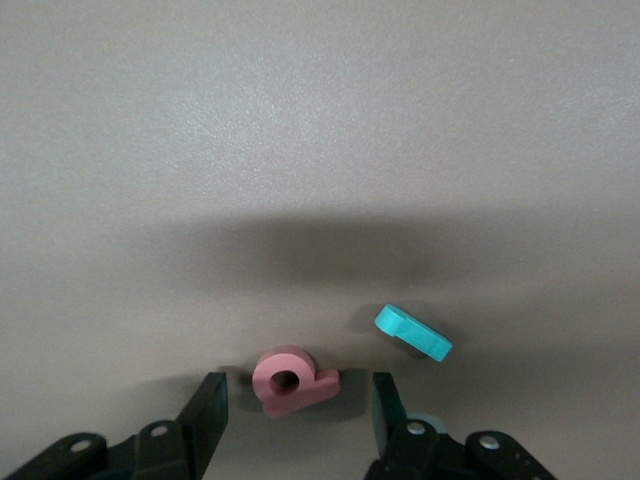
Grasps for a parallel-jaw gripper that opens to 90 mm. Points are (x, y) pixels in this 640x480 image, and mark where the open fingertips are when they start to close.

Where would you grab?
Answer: [[237, 339], [347, 415]]

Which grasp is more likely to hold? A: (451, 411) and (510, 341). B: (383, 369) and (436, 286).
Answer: B

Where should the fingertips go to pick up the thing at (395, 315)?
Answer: [[389, 361], [434, 297]]

